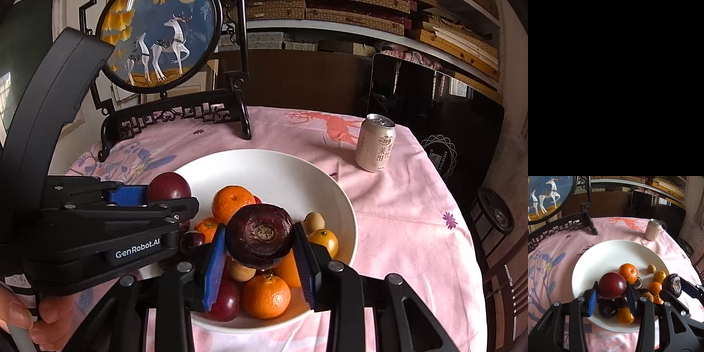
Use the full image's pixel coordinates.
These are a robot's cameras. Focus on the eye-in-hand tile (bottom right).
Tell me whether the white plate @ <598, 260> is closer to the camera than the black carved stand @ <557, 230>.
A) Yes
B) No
A)
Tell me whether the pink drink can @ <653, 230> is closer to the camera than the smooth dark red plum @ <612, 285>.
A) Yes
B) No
B)
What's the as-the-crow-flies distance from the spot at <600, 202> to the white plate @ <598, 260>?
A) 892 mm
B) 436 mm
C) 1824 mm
A)
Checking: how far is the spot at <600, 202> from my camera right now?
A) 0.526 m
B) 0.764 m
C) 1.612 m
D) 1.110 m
B)
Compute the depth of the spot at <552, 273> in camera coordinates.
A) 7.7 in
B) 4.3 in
A)
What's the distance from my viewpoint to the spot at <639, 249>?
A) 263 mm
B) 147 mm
A)
